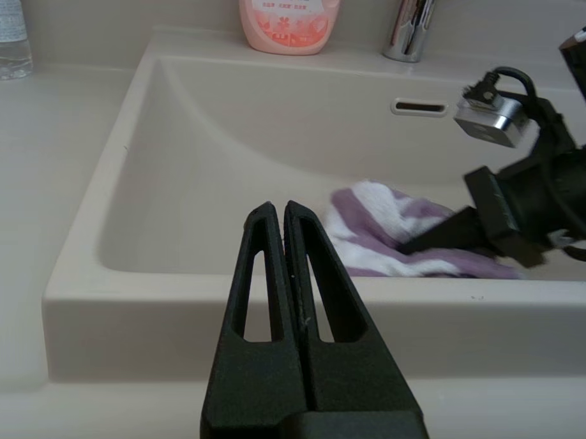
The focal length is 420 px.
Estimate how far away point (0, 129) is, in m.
0.386
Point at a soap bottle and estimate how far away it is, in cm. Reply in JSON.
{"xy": [286, 24], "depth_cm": 45.8}
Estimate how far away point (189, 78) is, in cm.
43.9
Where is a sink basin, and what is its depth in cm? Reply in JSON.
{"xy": [252, 128], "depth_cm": 46.7}
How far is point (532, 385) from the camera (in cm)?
20.4
